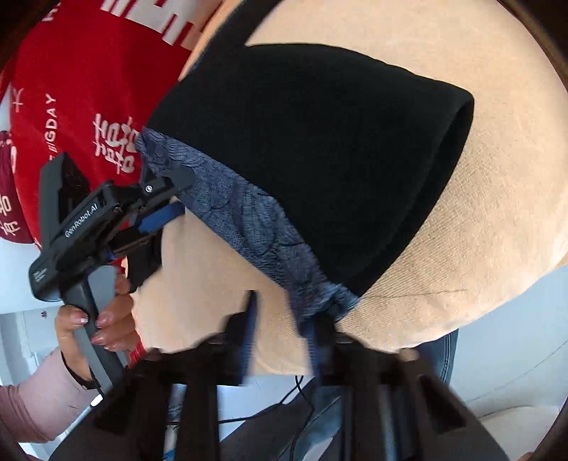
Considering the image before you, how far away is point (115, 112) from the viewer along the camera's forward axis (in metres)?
0.297

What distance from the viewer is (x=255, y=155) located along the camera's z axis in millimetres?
130

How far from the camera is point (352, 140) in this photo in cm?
10.4

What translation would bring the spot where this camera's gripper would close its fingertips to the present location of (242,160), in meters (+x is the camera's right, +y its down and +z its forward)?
(-0.025, -0.090, 0.006)

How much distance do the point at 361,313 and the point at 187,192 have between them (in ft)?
0.538

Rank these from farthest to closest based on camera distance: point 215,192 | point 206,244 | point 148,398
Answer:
point 206,244 > point 215,192 > point 148,398

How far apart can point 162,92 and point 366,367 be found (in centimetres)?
50.1

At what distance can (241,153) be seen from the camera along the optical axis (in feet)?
0.444

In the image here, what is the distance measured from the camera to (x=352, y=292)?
106mm

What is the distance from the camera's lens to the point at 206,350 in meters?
0.073

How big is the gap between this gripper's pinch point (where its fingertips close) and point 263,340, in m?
0.070

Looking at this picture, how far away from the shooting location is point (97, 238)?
0.130 m

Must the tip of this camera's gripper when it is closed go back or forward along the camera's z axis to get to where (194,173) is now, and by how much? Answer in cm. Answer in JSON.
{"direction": "forward", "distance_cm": 3.6}

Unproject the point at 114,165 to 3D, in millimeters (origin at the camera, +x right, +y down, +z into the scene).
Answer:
(-409, -192, 408)

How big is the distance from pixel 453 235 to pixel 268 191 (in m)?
0.106

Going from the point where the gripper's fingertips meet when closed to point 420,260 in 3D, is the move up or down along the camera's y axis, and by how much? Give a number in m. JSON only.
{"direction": "up", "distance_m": 0.027}

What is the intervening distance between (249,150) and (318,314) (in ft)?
0.351

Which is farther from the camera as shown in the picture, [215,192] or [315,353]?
[215,192]

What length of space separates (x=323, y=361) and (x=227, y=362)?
36 millimetres

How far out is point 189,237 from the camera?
240mm

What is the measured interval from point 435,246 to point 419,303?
0.033 m

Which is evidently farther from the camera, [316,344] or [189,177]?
[189,177]

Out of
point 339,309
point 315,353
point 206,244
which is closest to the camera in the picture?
point 315,353

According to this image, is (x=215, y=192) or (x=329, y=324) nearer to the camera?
(x=329, y=324)

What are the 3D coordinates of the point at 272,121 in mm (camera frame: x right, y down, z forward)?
(-4, -76, 122)

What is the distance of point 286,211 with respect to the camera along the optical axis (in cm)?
12.2

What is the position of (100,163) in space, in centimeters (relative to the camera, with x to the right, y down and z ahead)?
(-45.0, -19.8, 39.0)
